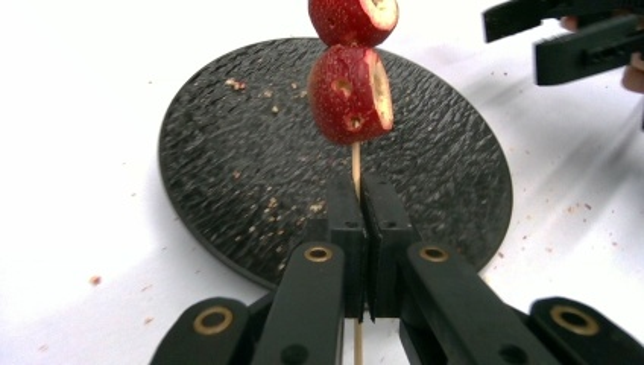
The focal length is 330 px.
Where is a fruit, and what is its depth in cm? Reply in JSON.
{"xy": [351, 22], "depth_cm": 9.3}
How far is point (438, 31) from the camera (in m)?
0.352
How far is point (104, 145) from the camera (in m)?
0.194
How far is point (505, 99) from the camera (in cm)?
29.2
